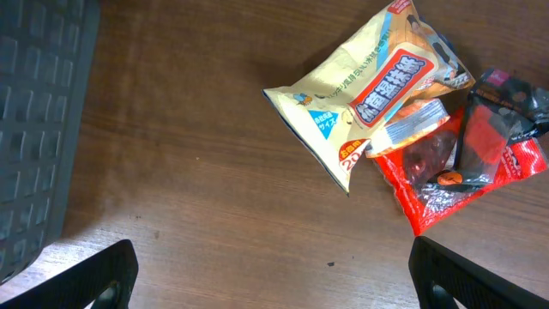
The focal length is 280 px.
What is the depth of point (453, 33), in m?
0.321
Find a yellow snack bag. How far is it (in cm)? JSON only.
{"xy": [395, 65], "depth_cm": 28.0}
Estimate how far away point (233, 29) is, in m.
0.326
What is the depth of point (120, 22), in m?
0.328
